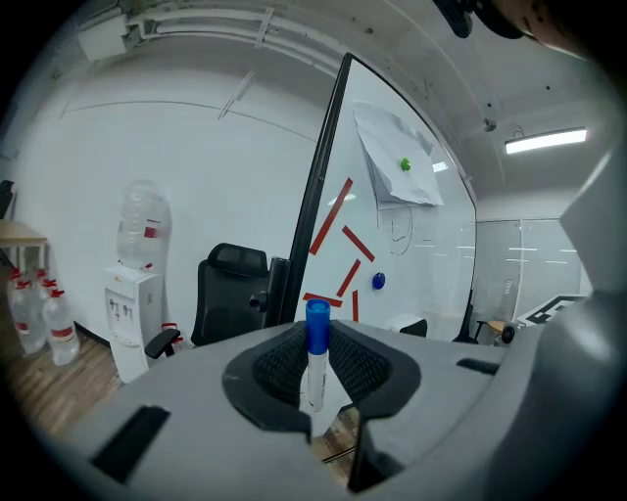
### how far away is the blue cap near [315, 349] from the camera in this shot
Roughly 0.110 m.

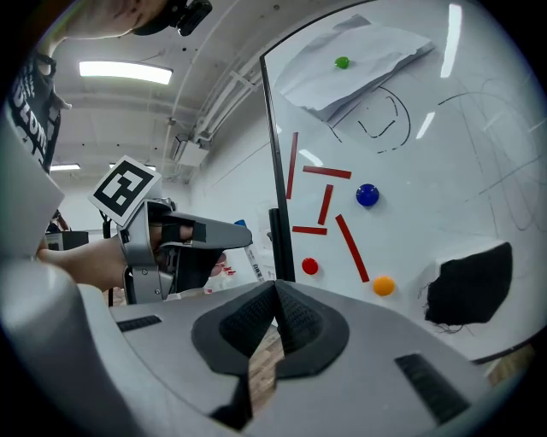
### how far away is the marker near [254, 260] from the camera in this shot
Roughly 0.169 m.

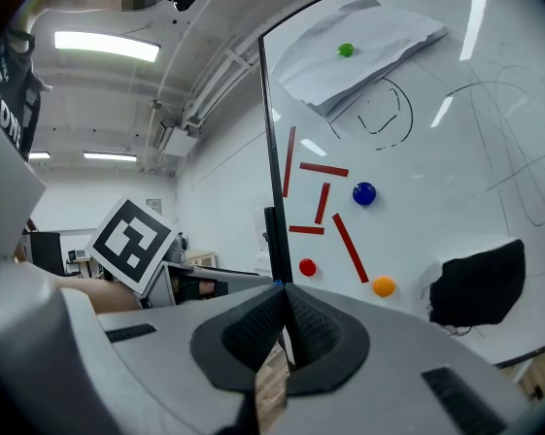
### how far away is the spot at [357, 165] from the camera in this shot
Roughly 0.172 m.

